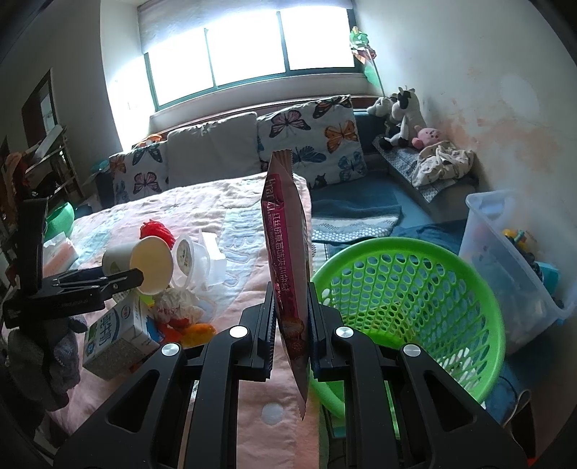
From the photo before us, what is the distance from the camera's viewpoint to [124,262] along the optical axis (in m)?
0.191

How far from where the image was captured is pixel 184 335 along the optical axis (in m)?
0.211

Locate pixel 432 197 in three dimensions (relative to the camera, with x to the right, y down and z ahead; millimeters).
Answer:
(566, -141, 750)

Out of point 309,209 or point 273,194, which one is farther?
point 309,209

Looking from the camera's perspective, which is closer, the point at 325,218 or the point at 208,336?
the point at 208,336

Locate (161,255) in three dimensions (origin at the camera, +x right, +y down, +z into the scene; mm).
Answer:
(-145, 26, 220)

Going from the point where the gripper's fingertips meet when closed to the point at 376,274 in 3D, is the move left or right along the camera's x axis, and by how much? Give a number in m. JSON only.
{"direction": "right", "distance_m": 0.135}

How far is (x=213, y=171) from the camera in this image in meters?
1.160

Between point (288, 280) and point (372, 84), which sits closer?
point (288, 280)

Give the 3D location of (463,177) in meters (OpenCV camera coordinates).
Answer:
(0.717, -0.229, 0.693)

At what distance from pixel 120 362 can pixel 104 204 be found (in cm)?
180.9

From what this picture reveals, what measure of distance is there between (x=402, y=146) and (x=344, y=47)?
1394mm

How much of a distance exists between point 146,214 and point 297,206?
60.6cm

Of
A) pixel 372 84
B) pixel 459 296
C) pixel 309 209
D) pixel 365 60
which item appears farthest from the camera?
pixel 372 84

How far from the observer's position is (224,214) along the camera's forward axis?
45.6 centimetres

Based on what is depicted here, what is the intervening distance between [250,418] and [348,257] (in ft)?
0.762

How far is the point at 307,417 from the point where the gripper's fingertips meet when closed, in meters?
0.135

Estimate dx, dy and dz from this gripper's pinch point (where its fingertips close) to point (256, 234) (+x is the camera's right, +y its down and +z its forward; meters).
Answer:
(-0.059, -0.033, 0.256)

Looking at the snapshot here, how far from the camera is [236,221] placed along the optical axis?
0.432 metres

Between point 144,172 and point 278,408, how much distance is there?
1.458 meters

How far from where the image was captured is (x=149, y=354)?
0.586 ft

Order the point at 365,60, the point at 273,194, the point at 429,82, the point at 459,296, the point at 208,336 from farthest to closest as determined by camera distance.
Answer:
the point at 365,60
the point at 429,82
the point at 459,296
the point at 208,336
the point at 273,194

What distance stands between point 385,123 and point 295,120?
0.567 metres

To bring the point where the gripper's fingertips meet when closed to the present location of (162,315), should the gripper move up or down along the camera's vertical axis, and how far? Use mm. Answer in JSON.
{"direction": "down", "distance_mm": 61}

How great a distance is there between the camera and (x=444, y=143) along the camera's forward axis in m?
0.799

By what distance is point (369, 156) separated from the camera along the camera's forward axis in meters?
1.220

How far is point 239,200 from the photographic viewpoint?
501 mm
